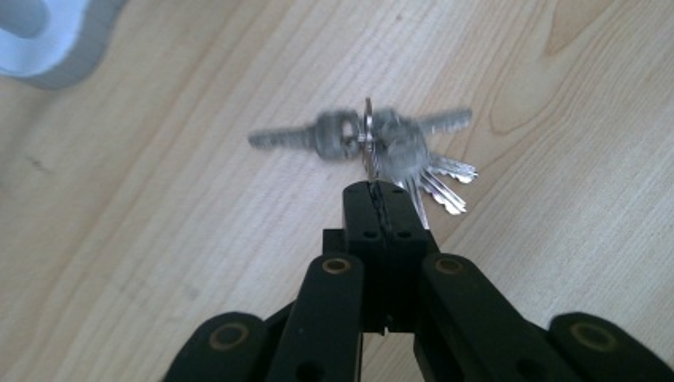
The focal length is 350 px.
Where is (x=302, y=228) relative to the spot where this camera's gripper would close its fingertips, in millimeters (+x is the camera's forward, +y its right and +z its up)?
(47, -26, -10)

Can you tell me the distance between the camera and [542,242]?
15.2 cm

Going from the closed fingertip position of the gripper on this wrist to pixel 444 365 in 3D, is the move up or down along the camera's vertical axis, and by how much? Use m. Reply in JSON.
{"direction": "down", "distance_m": 0.026}

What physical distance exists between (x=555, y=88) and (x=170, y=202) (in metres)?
0.185

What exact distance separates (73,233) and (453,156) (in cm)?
18.6

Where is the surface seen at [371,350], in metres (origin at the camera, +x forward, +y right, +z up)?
(0.157, 0.015, -0.073)

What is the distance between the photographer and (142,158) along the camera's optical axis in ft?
0.543

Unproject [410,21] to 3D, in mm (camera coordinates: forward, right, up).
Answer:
(157, 34, 77)

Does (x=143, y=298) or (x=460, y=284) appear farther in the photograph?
(x=143, y=298)

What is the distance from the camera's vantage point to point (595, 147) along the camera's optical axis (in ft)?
0.496

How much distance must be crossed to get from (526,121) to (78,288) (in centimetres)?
22.6

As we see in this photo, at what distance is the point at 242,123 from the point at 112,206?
0.249ft

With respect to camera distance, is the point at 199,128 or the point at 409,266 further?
the point at 199,128

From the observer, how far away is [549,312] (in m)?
0.152

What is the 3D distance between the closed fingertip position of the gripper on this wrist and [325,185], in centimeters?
5.0

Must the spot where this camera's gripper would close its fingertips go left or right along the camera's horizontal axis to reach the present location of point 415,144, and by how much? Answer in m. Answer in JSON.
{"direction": "right", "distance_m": 0.025}

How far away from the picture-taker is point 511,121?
6.05 inches

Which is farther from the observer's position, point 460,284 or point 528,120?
point 528,120

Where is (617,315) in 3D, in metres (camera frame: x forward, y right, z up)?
(0.150, 0.122, -0.054)

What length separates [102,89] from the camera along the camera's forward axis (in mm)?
167

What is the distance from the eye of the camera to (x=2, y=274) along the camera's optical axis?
17.0 centimetres

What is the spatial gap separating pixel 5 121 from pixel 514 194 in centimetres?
24.7

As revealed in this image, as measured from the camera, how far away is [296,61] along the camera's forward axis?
0.527 feet

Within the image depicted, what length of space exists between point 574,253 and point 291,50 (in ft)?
0.516

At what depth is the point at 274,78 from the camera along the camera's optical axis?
0.529 ft
